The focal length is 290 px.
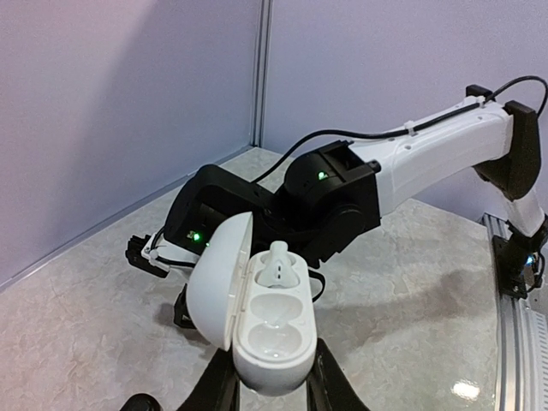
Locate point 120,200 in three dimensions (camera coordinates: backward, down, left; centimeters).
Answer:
(-56.1, -0.2, 32.1)

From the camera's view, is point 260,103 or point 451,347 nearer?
point 451,347

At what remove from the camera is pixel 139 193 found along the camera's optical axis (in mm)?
604

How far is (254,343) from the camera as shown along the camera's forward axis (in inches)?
2.88

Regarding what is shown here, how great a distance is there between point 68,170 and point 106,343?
310 millimetres

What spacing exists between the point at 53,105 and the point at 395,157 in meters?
0.495

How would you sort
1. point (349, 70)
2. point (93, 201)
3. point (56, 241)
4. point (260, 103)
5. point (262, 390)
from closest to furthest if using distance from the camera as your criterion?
point (262, 390) < point (56, 241) < point (93, 201) < point (349, 70) < point (260, 103)

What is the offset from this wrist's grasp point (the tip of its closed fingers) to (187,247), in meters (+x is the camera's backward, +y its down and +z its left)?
(-0.118, -0.019, 0.064)

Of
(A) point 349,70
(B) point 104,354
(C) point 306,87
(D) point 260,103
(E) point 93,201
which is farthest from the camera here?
(D) point 260,103

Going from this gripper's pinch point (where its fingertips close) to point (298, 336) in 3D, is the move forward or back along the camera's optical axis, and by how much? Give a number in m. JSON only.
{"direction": "back", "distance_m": 0.017}

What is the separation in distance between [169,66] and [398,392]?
0.695 metres

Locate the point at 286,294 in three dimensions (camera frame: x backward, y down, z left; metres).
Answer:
(-0.090, 0.029, -0.005)

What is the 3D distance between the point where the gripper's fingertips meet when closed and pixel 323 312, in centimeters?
32.1

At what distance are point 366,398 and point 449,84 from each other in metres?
0.682

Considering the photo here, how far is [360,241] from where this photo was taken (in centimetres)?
53.0

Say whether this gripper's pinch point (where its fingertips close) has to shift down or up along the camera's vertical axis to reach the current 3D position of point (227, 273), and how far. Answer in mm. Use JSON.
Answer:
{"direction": "up", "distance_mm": 33}

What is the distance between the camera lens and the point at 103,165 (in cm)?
49.7

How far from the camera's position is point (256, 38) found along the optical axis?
30.07 inches

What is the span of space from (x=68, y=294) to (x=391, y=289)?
512 mm

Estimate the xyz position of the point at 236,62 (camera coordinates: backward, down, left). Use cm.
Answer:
(-73.3, -38.2, 9.6)

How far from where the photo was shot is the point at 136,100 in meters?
0.512

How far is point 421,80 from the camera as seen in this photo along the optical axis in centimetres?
61.6

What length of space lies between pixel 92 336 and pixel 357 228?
0.356 meters

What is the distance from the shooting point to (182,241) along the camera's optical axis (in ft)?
0.680

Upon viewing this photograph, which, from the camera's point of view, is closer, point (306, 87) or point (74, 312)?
point (74, 312)

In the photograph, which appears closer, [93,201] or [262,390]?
[262,390]

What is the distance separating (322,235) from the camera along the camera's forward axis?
21.5 centimetres
